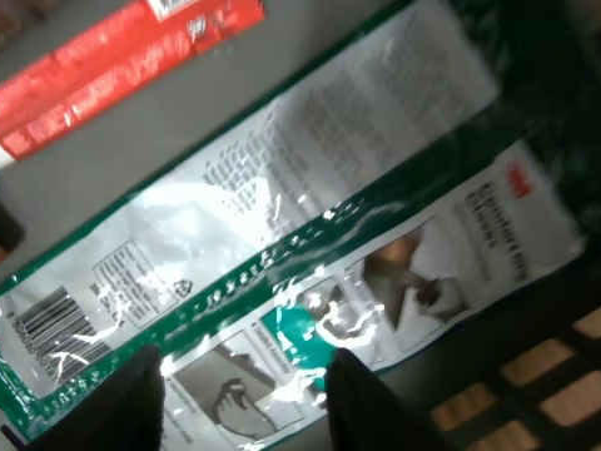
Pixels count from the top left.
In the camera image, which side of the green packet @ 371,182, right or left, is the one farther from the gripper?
right
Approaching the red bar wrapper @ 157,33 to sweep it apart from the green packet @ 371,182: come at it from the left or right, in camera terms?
right
